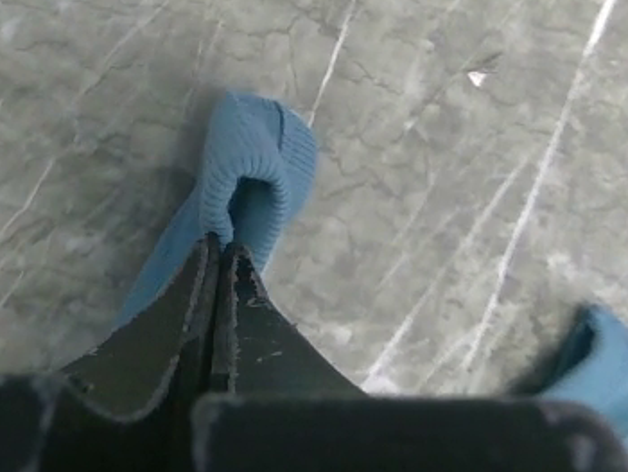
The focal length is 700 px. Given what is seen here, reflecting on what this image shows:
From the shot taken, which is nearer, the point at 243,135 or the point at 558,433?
the point at 558,433

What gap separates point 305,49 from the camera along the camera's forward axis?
0.189 meters

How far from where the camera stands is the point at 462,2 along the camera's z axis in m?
0.213

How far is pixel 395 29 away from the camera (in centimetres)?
20.3

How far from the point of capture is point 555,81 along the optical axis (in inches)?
9.65

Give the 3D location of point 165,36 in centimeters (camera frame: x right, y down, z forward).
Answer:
(-3.6, -4.9, 16.6)

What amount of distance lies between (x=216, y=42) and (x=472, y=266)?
0.406 ft

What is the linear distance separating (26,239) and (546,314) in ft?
0.643

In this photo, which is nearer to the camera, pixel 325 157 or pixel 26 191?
pixel 26 191

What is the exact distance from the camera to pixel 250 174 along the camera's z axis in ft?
0.513

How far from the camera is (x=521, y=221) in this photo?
255 millimetres

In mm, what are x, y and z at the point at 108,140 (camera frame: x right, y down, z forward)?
(-50, -23, 166)

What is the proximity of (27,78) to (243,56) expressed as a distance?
0.180ft

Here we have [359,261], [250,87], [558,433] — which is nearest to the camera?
[558,433]

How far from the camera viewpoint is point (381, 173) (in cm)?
21.5

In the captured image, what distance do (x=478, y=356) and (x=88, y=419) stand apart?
0.774 ft

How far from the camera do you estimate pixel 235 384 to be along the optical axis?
7.9 centimetres

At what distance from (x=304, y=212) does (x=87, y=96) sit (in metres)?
0.072

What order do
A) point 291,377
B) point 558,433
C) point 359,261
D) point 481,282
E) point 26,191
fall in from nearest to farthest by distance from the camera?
point 558,433, point 291,377, point 26,191, point 359,261, point 481,282

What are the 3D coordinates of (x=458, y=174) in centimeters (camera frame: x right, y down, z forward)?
(4.7, -2.0, 23.3)

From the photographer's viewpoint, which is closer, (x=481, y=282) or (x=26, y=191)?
(x=26, y=191)

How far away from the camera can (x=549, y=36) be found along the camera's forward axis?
0.779 ft

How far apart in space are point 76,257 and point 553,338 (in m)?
0.192
